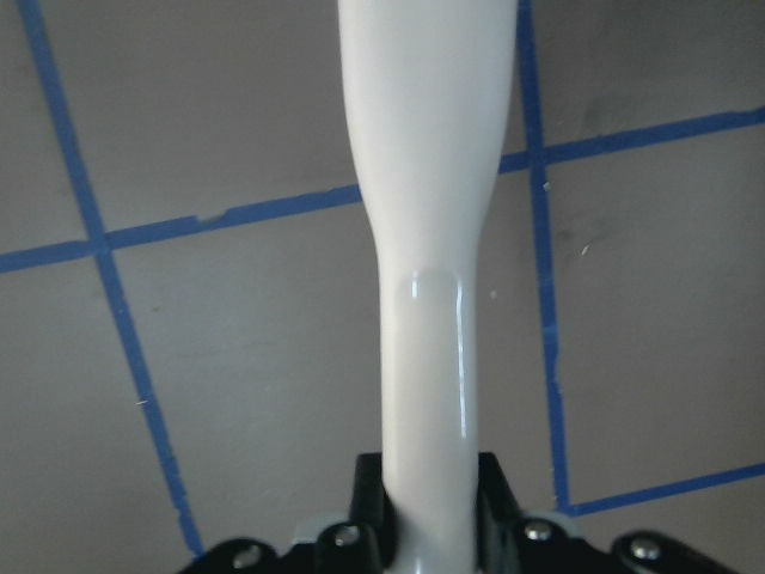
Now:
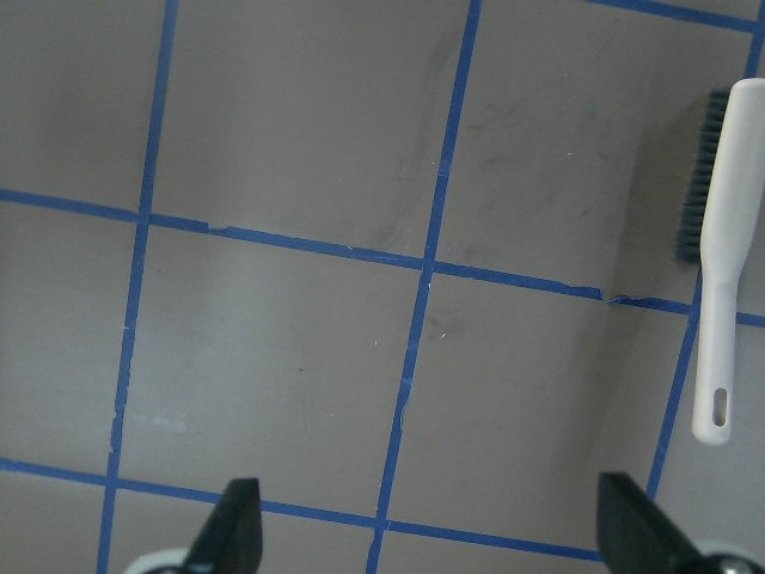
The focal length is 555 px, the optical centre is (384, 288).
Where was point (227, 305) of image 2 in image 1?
[272, 318]
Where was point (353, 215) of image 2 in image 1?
hidden
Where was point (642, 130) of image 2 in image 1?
out of view
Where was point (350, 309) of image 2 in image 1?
hidden
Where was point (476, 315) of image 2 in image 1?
[623, 204]
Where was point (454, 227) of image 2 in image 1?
[559, 87]
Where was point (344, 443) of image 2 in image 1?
[492, 434]
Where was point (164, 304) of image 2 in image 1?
[184, 348]
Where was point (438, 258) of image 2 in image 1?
[547, 143]
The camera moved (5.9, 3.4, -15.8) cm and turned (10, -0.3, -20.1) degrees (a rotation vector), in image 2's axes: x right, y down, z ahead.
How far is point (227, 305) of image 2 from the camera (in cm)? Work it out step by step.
In image 1: (272, 318)
Lens distortion: small
Corrected for the turn = (272, 318) rotated by (-10, 0.3, 20.1) degrees = (252, 374)
Shift in y = 374 - 305 = 69 px
Pixels from centre = 374 - 288 = 86 px
Depth = (focal length * move down - pixels from centre * move ahead) / shift = (555 * 3.4 - 86 * (-15.8)) / 69 = (1887 - (-1358.8)) / 69 = 3245.8 / 69 = 47.0 cm
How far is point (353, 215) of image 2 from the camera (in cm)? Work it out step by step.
In image 1: hidden, so can't triangulate
Depth by eye ~ 46.6 cm
